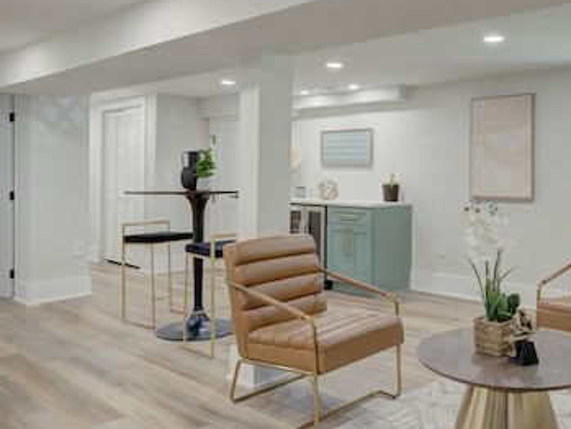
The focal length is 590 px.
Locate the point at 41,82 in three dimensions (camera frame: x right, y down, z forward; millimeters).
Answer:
(-2004, -1116, 5279)

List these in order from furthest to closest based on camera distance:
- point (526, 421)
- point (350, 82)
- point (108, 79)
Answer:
point (350, 82) → point (108, 79) → point (526, 421)

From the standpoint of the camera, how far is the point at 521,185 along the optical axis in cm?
546

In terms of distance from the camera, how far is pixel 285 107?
3.62 m

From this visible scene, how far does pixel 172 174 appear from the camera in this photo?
800 centimetres

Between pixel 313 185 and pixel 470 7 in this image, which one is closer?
pixel 470 7

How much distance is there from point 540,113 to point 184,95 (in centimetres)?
467

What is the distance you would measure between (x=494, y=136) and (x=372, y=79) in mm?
1383

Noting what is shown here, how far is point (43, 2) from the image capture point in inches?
148

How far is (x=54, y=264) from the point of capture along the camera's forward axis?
6.37 metres

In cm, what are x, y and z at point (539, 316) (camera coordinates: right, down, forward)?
(163, 66, 366)

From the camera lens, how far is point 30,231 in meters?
6.22

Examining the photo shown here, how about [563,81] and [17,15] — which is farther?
[563,81]

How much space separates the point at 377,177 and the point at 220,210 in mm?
2461

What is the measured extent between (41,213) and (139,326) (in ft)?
5.95

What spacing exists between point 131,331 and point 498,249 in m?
3.47

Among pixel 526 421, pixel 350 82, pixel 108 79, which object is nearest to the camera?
pixel 526 421

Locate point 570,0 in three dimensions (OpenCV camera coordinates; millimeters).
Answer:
(1172, -883, 2253)

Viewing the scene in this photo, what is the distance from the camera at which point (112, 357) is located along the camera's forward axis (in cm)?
442

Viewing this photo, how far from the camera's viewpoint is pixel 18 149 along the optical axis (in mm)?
6246

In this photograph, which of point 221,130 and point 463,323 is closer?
point 463,323

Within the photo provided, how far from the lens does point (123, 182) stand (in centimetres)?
831

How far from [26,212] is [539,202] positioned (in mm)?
4936
